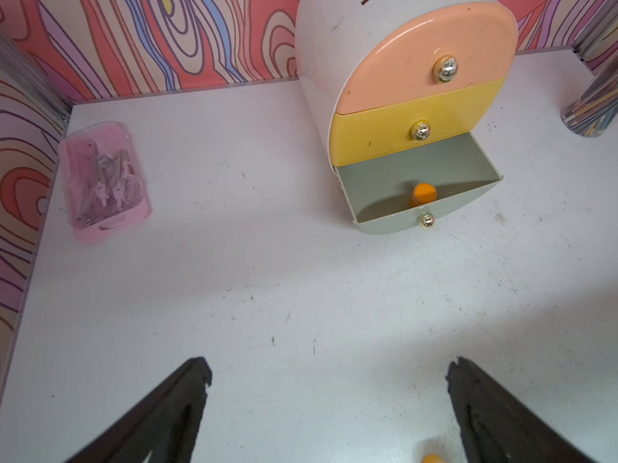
So how far away from us is the point at (547, 138) in this picture? Answer in m.
Answer:
approximately 0.475 m
How far off is the point at (547, 138) from the point at (551, 207)? Answer in m.
Answer:
approximately 0.152 m
Find the real distance, not the image one, between the point at (93, 359) and the point at (58, 362). Answer in m.
Answer:
approximately 0.043 m
Depth check: which is nearer the camera, the point at (93, 359) or the point at (551, 207)?
Answer:
the point at (93, 359)
